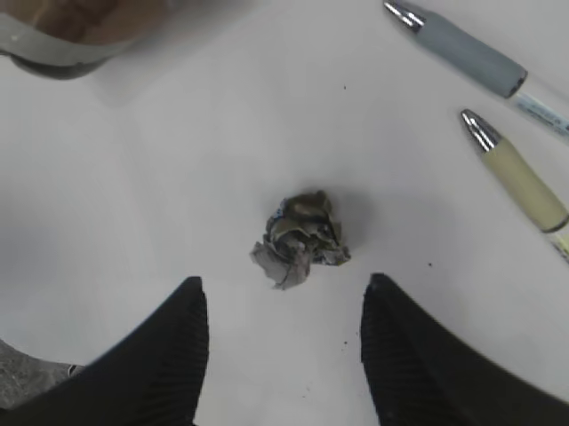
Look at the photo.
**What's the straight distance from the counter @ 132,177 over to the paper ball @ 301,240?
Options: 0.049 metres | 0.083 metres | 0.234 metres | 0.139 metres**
0.083 metres

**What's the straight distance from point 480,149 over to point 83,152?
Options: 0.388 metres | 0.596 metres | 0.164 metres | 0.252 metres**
0.164 metres

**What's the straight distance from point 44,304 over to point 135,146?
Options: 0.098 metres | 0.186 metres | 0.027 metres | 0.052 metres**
0.098 metres

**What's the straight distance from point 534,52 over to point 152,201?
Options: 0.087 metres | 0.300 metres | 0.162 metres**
0.162 metres

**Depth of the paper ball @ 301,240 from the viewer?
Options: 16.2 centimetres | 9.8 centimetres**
16.2 centimetres

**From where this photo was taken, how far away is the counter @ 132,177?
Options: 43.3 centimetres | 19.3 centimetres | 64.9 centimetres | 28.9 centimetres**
19.3 centimetres

